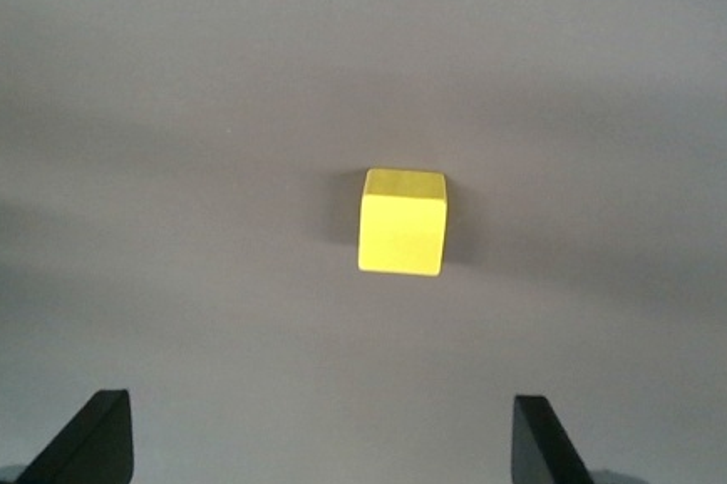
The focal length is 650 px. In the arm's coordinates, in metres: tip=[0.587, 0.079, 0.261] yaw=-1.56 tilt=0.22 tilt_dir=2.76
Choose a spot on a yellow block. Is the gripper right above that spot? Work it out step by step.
Yellow block: at (406, 201)
Going straight down, the gripper lands at: (384, 141)
Offset right in the picture ~ 0.015 m
Offset up in the picture ~ -0.022 m
Picture right, in the arm's axes = (cos(yaw), sin(yaw)) = (cos(-1.56), sin(-1.56)) = (0.011, -1.000)
Picture up, in the arm's axes = (-sin(yaw), cos(yaw)) = (1.000, 0.011)
Move = offset right * picture right + offset up * picture up = 0.015 * (0.011, -1.000) + (-0.022) * (1.000, 0.011) = (-0.022, -0.015) m
Target = tip + move = (0.587, 0.079) + (-0.022, -0.015) = (0.565, 0.064) m
Distance to move = sqrt((-0.022)**2 + (-0.015)**2) = 0.027 m
Lined up (within 0.02 m)? 0.027 >= 0.02, so no
